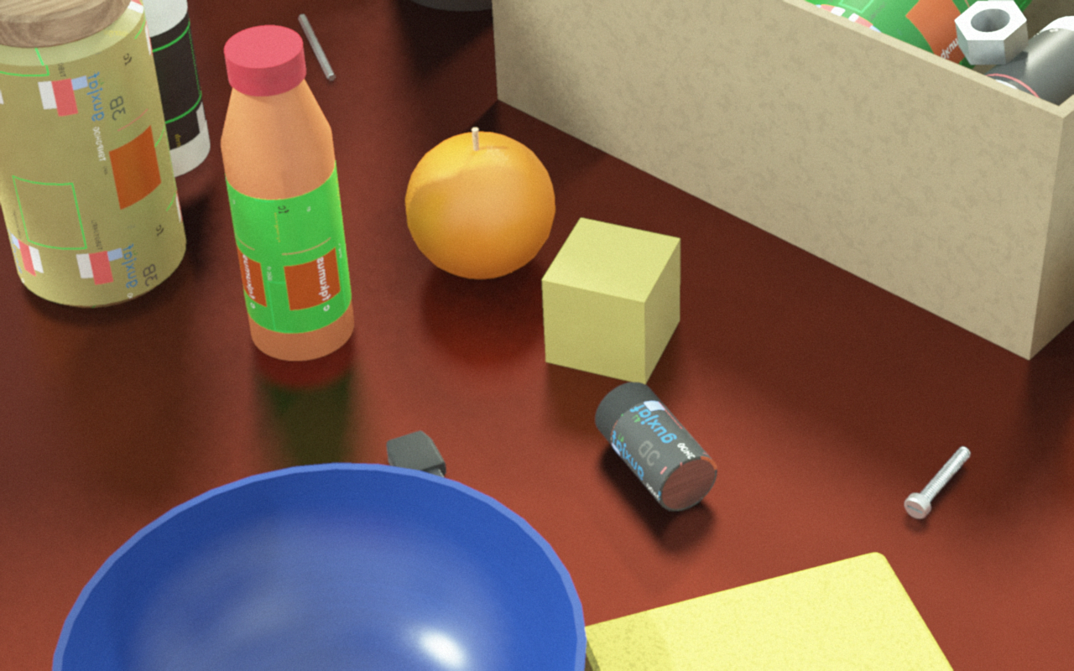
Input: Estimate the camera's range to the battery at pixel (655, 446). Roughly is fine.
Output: I'd say 0.83 meters.
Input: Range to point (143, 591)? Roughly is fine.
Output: Approximately 0.76 meters.
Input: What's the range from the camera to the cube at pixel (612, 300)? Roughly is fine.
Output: Estimated at 0.87 meters.
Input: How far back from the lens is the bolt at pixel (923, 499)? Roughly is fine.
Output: Roughly 0.82 meters.
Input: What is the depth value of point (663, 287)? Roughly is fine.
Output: Somewhere near 0.89 meters.
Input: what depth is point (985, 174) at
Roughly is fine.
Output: Its depth is about 0.86 meters.
